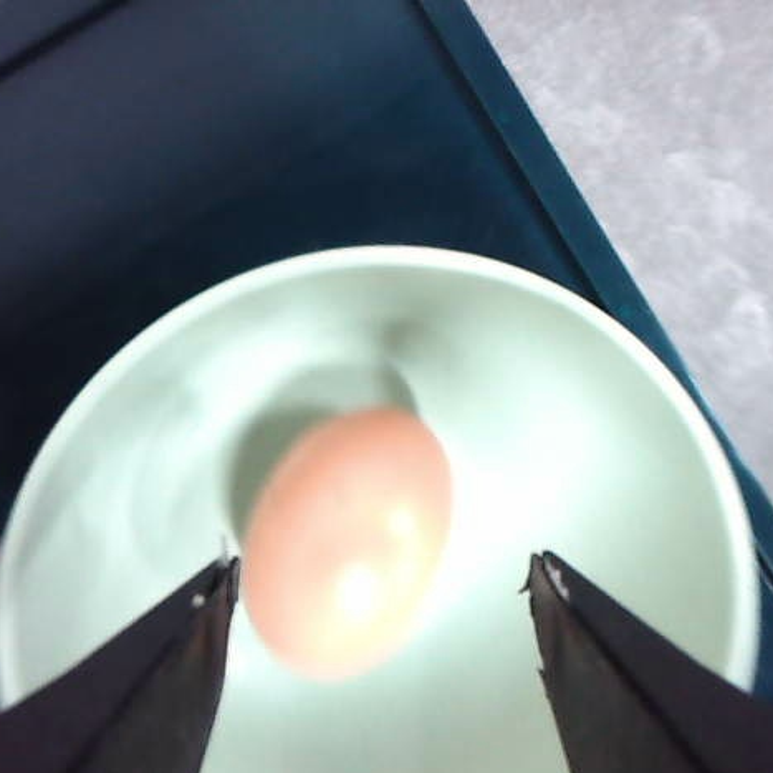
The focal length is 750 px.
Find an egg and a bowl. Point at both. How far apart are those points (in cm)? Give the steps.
Egg: at (346, 533), depth ≈ 15.9 cm
Bowl: at (586, 456), depth ≈ 16.7 cm
Difference across the image ≈ 5.5 cm
Depth difference = 16.7 - 15.9 = 0.8 cm
Straight-line distance = sqrt(difference across the image^2 + depth difference^2) = sqrt(5.5^2 + 0.8^2) = 5.6 cm
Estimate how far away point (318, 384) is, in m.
0.182
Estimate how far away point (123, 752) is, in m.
0.081
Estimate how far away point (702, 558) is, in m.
0.147
